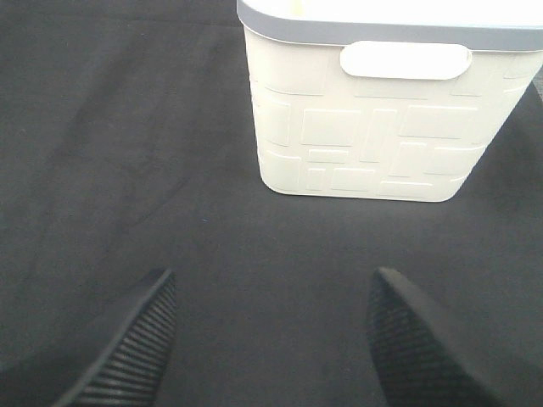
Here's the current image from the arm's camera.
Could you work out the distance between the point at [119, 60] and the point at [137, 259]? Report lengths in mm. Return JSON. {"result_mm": 325}
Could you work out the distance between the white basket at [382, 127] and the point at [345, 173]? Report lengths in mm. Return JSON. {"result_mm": 68}
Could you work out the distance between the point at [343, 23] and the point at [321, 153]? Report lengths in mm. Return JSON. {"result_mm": 133}
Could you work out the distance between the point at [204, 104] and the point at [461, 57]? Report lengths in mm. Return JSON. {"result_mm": 322}
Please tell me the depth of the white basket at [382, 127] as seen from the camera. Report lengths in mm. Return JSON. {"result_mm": 365}
